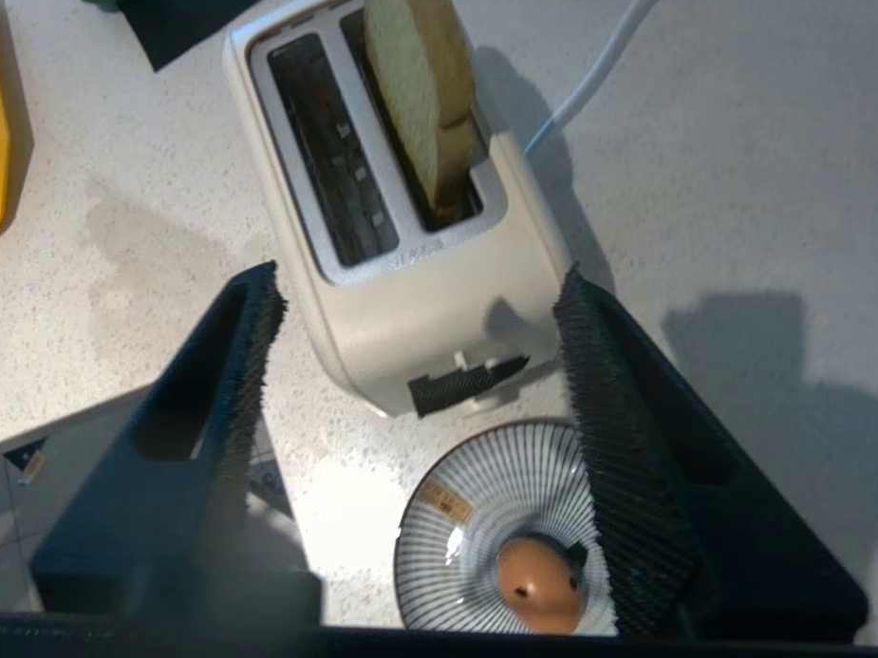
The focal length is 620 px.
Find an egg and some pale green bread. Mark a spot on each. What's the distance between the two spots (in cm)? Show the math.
Egg: at (536, 580), depth ≈ 35.4 cm
Pale green bread: at (419, 58), depth ≈ 24.5 cm
Gap in the image plane ≈ 26.7 cm
Depth gap = 35.4 - 24.5 = 10.9 cm
Total distance = √(gap in the image plane² + depth gap²) = √(26.7² + 10.9²) = 28.8 cm
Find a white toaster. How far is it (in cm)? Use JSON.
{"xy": [422, 291], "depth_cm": 28.0}
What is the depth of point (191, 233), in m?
0.496
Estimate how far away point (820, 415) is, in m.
0.384
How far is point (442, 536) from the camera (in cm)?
40.5
